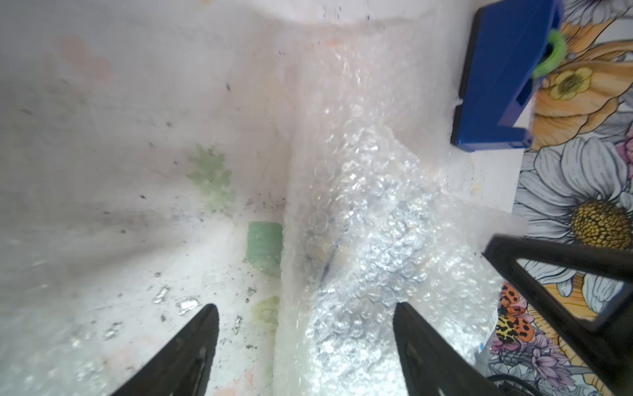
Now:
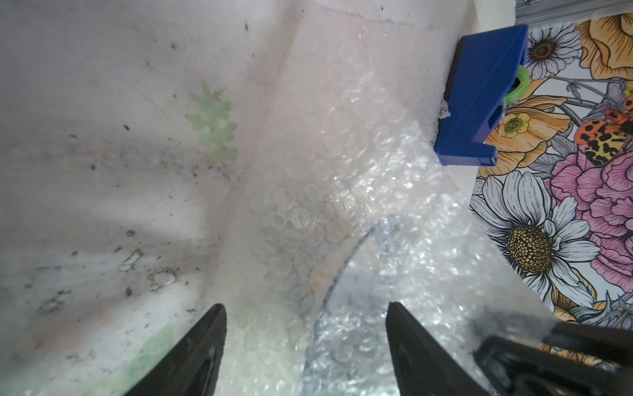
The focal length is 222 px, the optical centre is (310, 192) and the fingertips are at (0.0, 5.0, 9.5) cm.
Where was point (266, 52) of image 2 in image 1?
[250, 102]
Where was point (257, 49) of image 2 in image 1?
[241, 102]
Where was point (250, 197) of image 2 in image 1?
[253, 228]
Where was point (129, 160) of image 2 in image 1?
[148, 220]
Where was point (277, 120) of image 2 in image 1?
[268, 158]
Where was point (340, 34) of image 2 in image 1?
[321, 63]
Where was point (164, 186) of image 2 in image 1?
[178, 234]
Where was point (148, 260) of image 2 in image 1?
[174, 292]
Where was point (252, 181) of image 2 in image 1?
[253, 214]
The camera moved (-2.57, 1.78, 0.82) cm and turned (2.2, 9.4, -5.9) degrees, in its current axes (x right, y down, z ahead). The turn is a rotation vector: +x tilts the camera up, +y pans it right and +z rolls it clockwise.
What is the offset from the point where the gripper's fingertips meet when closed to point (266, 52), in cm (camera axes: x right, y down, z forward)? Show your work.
In image 1: (250, 102)
Lens distortion: small
Without the rotation = (250, 102) rotated by (-2.2, -9.4, 5.9) degrees = (220, 99)
Parallax in y = 99 - 52 = 47 px
Pixels from centre = 99 - 192 = -93 px
Depth = (focal length * move down - pixels from centre * move ahead) / parallax = (222 * 1.78 - (-93) * 0.82) / 47 = (395.16 - (-76.26)) / 47 = 471.42 / 47 = 10.0 cm
Right of the camera ≈ -2.0 cm
Down from the camera ≈ -5.9 cm
From the fingertips = (right, down, depth) - fingertips = (-2.0, -5.9, 10.0) - (0.0, 5.0, 9.5) = (-2.0, -10.9, 0.5) cm
If I closed now, would that point be between the fingertips? no
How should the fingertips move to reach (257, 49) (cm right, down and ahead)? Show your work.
In image 1: (241, 102)
Lens distortion: small
Without the rotation = (241, 102) rotated by (-2.2, -9.4, 5.9) degrees = (210, 98)
Parallax in y = 98 - 49 = 49 px
Pixels from centre = 98 - 192 = -94 px
Depth = (focal length * move down - pixels from centre * move ahead) / parallax = (222 * 1.78 - (-94) * 0.82) / 49 = (395.16 - (-77.08)) / 49 = 472.24 / 49 = 9.6 cm
Right of the camera ≈ -2.3 cm
Down from the camera ≈ -5.8 cm
From the fingertips = (right, down, depth) - fingertips = (-2.3, -5.8, 9.6) - (0.0, 5.0, 9.5) = (-2.3, -10.8, 0.1) cm
If I closed now, would that point be between the fingertips? no
